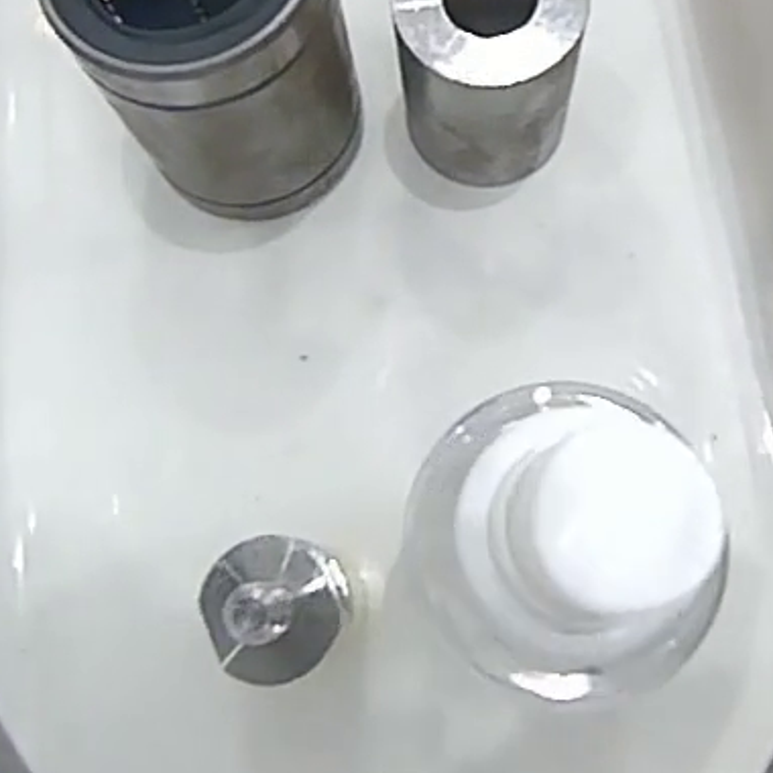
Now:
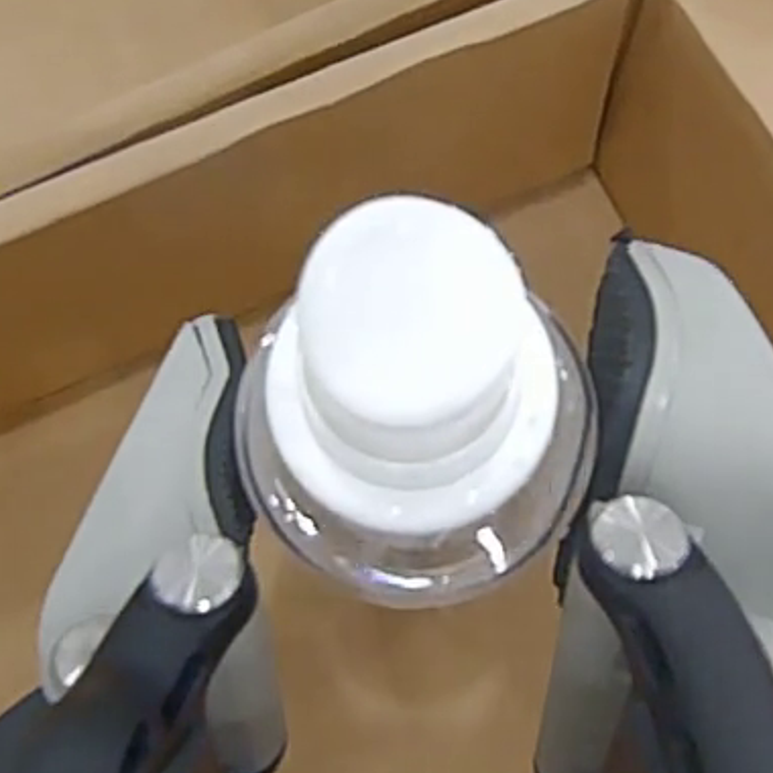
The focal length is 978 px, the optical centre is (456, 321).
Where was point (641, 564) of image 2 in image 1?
moved
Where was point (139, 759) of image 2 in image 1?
on the gripper
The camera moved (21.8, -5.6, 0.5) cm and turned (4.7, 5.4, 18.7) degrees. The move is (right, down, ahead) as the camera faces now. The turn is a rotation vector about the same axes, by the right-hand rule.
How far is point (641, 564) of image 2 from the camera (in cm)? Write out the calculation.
Match in image 1: it moved, so can't triangulate
Depth ≈ 8.7 cm
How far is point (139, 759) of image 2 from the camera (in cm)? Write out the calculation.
Match in image 1: it moves with the camera, so can't triangulate
Depth ≈ 7.3 cm
